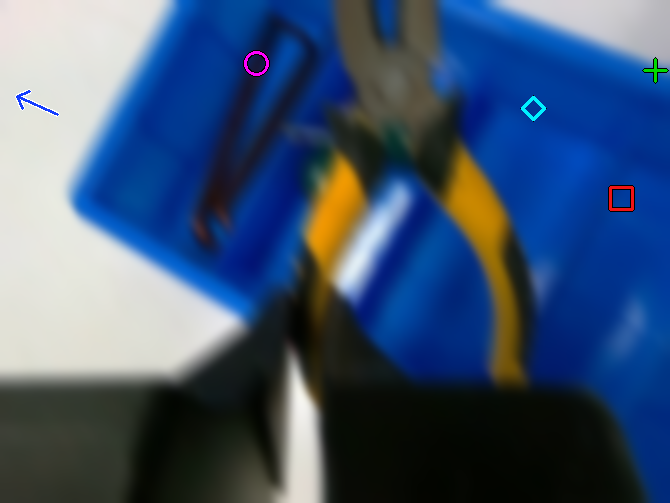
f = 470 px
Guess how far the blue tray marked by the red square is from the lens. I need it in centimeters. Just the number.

28.2

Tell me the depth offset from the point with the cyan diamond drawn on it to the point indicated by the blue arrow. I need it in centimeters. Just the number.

10.7

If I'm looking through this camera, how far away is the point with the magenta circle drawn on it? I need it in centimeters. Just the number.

33.5

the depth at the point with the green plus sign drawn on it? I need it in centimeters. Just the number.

21.3

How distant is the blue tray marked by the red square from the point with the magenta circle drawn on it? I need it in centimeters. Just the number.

25.8

